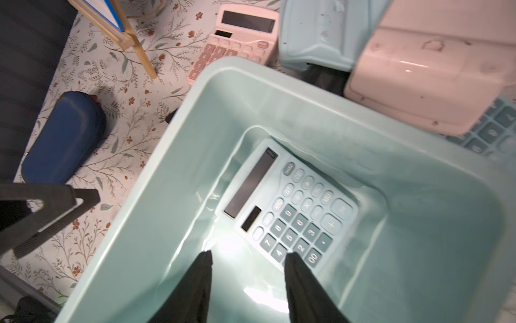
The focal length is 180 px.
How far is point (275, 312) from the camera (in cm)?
23.4
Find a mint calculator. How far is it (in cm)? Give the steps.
Pixel: (291, 213)
Opposite edges: (236, 173), (335, 249)
Apparent span = √((335 - 236)² + (249 - 173)²) = 125 px
True span ≈ 14.9 cm
Depth = focal length · true span / apparent span = 180 · 14.9 / 125 = 21.5 cm
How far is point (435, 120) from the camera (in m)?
0.18
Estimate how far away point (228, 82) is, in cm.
15.8
